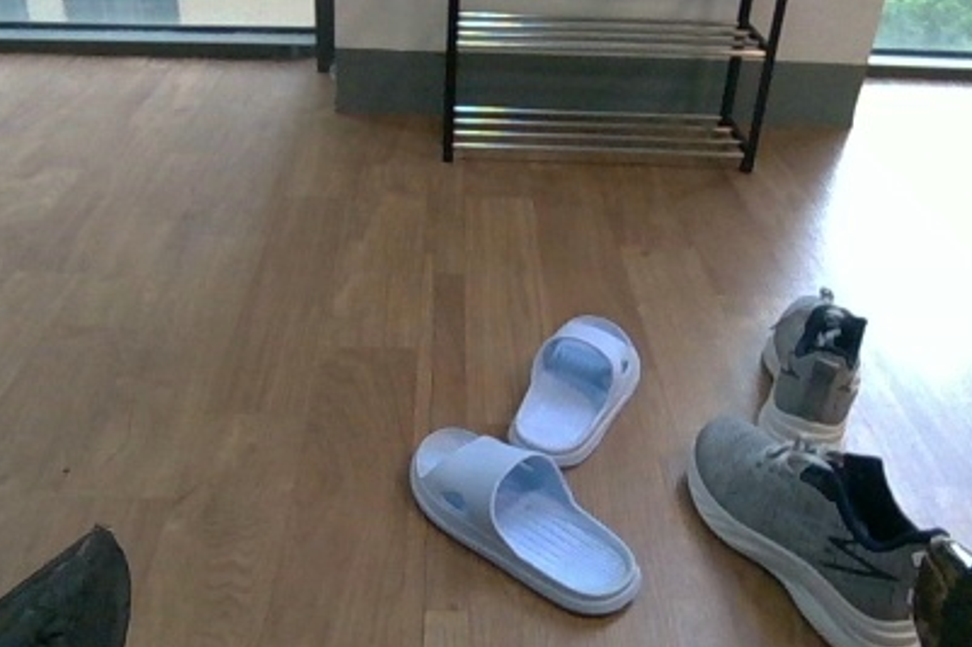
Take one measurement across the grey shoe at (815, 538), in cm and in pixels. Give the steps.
True size ≈ 11.6 cm
Opposite edges: (778, 577), (881, 470)
Size in the image = √((881 − 778)² + (577 − 470)²) = 149 px
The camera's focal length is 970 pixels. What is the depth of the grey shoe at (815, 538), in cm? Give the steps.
Depth = focal length × true size ÷ size in the image = 970 × 11.6 ÷ 149 = 75.5 cm
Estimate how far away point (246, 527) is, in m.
0.82
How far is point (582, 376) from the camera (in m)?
0.98
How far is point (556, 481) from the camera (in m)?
0.83
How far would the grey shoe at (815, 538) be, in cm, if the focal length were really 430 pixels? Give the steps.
Depth = focal length × true size ÷ size in the image = 430 × 11.6 ÷ 149 = 33.5 cm
